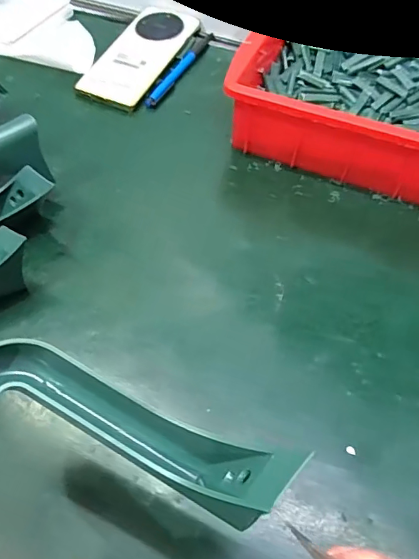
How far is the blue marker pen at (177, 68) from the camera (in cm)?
52.7
